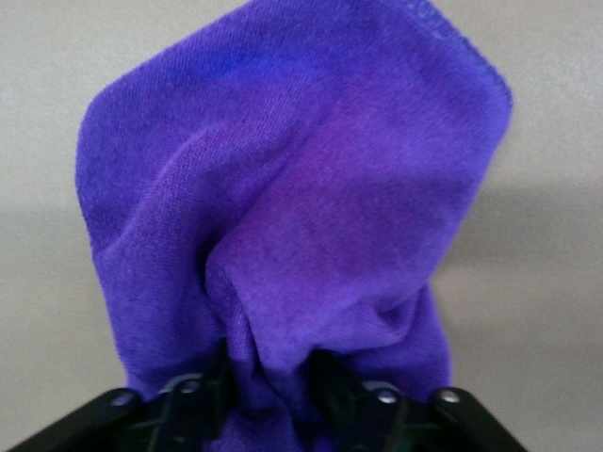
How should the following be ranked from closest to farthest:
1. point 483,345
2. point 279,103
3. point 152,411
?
point 152,411 < point 279,103 < point 483,345

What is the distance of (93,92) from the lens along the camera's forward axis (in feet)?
0.468

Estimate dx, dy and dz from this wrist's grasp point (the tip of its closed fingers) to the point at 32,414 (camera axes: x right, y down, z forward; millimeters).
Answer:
(-119, 30, 10)

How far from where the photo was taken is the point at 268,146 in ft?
0.410

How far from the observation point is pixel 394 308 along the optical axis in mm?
130

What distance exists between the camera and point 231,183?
126 millimetres

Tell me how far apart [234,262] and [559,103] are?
0.126 m

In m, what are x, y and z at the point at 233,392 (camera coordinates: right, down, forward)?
(-0.024, 0.056, 0.122)

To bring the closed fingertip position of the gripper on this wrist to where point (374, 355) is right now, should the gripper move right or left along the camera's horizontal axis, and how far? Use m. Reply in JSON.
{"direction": "right", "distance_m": 0.036}

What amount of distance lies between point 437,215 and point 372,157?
3.0 centimetres

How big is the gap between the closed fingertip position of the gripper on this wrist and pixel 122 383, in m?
0.073

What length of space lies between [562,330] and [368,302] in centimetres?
8.2

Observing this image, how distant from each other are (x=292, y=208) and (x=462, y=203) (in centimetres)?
6.0

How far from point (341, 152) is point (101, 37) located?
10.3 cm

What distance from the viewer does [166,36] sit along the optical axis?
136mm

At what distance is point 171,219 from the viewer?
11.9cm

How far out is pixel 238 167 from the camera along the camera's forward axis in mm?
125

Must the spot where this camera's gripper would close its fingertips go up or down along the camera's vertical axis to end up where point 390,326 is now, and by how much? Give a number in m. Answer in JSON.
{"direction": "up", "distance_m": 0.025}

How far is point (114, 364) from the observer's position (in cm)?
16.4

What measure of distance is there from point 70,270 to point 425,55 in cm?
16.7

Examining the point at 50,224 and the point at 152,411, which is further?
the point at 50,224

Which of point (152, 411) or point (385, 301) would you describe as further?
point (385, 301)

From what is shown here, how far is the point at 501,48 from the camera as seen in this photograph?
0.413 feet

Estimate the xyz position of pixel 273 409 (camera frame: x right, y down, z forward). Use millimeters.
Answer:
(-11, 64, 128)

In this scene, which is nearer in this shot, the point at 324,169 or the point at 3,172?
the point at 324,169

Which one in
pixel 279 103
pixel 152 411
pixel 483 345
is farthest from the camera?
pixel 483 345

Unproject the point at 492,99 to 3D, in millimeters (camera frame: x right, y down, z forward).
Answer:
(65, -44, 125)
